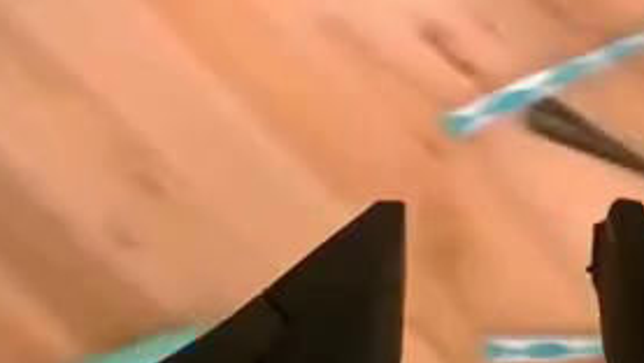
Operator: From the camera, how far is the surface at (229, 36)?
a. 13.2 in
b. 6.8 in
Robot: a
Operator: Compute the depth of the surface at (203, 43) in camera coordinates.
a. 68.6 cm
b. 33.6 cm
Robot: b
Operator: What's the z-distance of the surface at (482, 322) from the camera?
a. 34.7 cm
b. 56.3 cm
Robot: a
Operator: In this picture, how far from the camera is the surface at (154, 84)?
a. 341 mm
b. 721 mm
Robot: a
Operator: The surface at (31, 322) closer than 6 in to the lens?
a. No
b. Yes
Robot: a
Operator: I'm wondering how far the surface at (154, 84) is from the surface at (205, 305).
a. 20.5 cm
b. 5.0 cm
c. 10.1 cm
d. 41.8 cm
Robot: c
